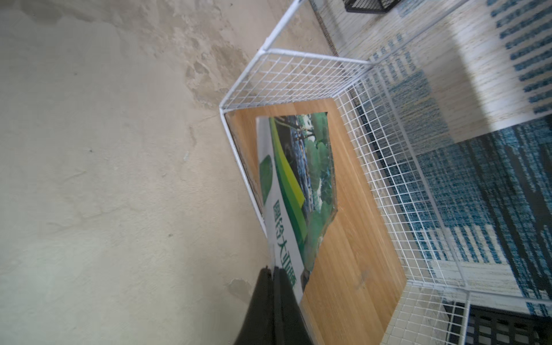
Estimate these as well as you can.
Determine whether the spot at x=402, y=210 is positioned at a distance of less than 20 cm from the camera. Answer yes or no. No
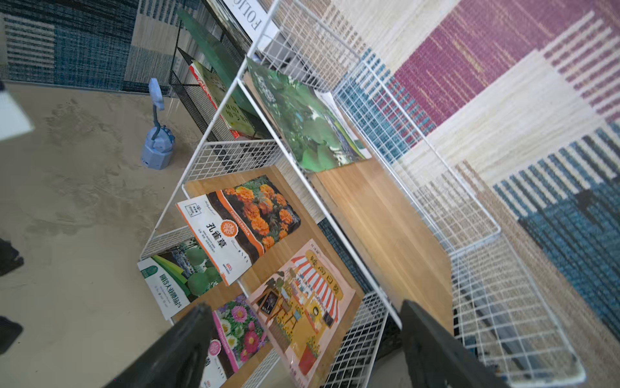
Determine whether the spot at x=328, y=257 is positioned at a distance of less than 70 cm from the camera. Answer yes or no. Yes
